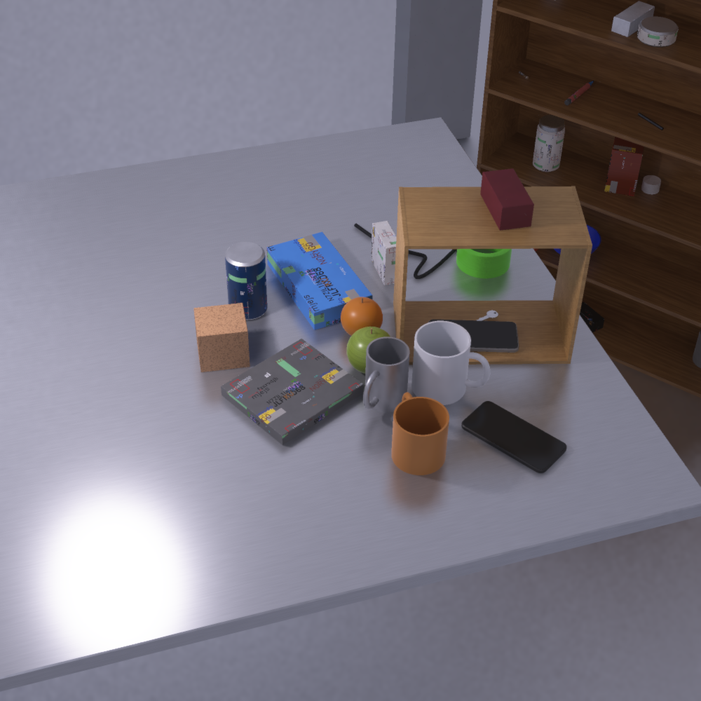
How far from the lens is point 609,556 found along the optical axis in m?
2.675

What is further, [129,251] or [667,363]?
[667,363]

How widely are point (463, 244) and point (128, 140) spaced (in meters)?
2.400

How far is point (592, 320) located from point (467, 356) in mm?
1464

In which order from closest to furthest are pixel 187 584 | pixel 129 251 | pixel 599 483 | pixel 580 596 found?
1. pixel 187 584
2. pixel 599 483
3. pixel 129 251
4. pixel 580 596

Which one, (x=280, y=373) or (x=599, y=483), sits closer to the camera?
(x=599, y=483)

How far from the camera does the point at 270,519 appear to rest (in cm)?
169.3

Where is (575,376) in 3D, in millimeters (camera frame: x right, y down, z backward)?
(365, 43, -1923)

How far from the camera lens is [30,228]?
2204 mm

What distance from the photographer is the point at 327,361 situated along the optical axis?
1913mm

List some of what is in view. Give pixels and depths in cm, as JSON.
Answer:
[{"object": "can", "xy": [247, 278], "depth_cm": 195.3}, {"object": "box", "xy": [315, 277], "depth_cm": 204.3}]

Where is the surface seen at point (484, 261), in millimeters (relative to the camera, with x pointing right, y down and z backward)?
(235, -157, -2085)

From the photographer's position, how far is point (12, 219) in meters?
2.224

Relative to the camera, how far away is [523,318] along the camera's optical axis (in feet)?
6.631

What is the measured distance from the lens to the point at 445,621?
253.8cm

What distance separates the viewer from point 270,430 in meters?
1.810

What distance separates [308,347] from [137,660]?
908mm

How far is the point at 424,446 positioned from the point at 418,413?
0.079m
